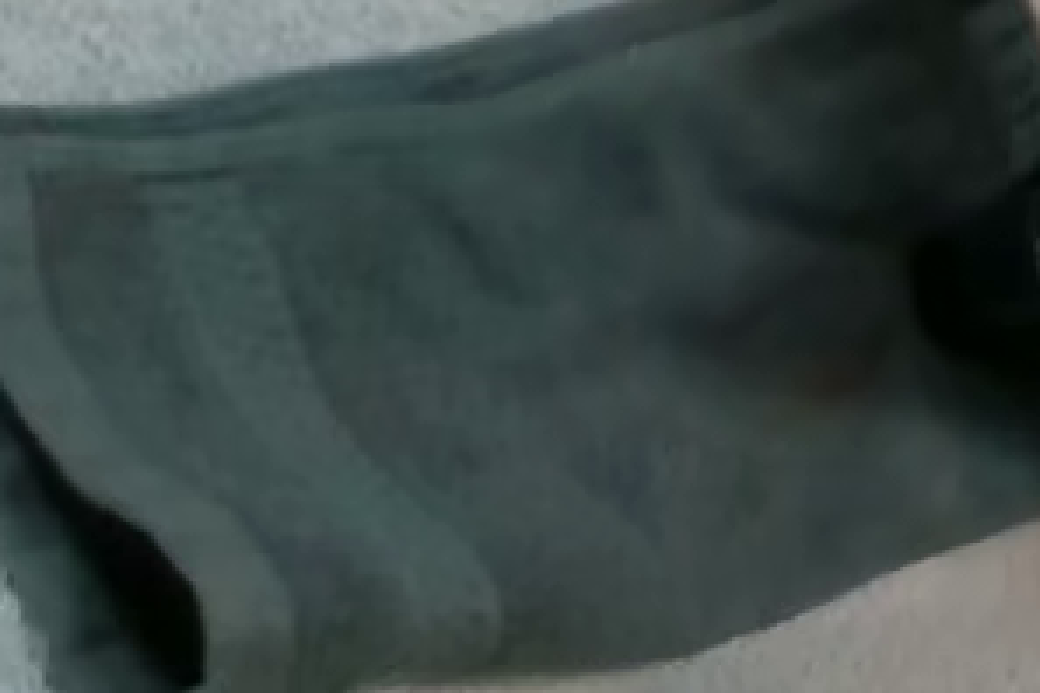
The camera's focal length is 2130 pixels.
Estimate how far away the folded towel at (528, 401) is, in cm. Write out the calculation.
Actual size: about 15.0 cm
Opposite edges: (454, 46), (585, 673)
Size in the image = sqrt((585 - 454)^2 + (673 - 46)^2) = 641 px
Distance = focal length * actual size / size in the image = 2130 * 15.0 / 641 = 49.8 cm
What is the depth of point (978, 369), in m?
0.55
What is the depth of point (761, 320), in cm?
51.4
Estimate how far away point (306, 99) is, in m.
0.47
